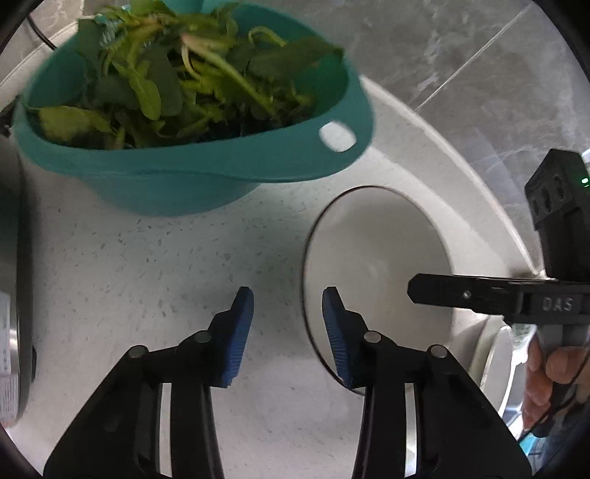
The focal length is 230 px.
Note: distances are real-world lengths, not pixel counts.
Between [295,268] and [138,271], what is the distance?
4.62 inches

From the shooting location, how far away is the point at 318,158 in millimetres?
89

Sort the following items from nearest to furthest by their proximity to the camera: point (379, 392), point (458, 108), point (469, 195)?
1. point (379, 392)
2. point (458, 108)
3. point (469, 195)

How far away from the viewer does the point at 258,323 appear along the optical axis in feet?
0.494

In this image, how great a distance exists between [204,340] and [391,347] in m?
0.070

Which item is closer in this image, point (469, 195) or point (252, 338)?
point (252, 338)

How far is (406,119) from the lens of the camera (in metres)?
0.207

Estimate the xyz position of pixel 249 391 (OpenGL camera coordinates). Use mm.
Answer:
(-28, -109, -132)

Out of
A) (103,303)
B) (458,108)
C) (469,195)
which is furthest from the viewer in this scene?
(469,195)

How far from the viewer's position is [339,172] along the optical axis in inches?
8.59

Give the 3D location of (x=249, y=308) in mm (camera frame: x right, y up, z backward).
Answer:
(-20, -36, -110)

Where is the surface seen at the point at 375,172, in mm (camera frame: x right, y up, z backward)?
(98, 73, -238)

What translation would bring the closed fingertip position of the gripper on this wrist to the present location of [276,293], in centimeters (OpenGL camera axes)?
(-0.9, -0.6, -3.1)

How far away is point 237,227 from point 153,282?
74mm

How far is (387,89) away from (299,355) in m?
0.267

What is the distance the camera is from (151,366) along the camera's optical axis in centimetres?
6.0

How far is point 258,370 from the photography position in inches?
5.49

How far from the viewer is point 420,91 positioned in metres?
0.176

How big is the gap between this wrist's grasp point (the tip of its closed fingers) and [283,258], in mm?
46

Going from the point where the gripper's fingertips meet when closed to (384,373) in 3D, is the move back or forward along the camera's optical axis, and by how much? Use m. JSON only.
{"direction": "back", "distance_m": 0.072}

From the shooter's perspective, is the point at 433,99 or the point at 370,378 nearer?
the point at 370,378

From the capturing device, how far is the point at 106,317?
11.2 cm

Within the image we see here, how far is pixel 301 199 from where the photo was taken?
0.630 ft

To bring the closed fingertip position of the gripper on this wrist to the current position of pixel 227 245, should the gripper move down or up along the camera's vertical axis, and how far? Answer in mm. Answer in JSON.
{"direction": "up", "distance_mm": 29}

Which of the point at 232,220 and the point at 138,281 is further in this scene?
the point at 232,220

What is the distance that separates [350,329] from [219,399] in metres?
0.112

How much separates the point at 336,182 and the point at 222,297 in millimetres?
146
